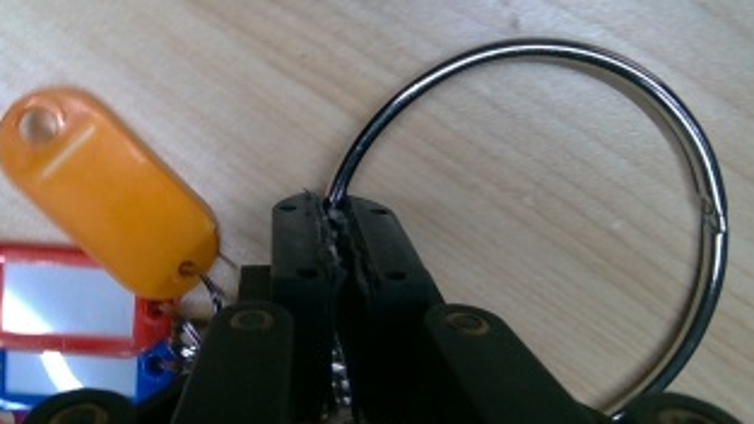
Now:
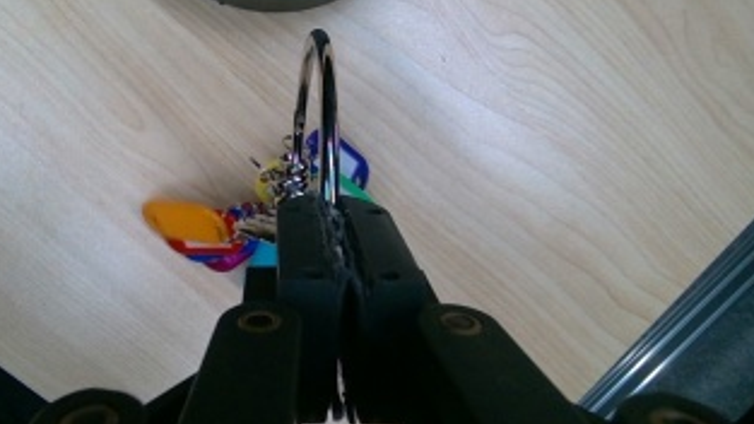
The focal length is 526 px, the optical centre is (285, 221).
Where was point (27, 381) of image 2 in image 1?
out of view
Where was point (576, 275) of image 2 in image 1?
out of view
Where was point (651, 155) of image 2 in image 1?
out of view
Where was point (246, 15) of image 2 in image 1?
out of view
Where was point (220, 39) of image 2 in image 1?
out of view
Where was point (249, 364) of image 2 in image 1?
on the gripper
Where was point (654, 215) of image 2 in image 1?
out of view
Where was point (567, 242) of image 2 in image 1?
out of view
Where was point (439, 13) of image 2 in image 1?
out of view
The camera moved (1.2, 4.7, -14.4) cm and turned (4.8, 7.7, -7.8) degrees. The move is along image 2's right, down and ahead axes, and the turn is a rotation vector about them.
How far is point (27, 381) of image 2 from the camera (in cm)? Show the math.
Match in image 1: out of view, so can't triangulate
Depth ≈ 25.7 cm
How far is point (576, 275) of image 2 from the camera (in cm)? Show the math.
Match in image 1: out of view, so can't triangulate
Depth ≈ 28.3 cm
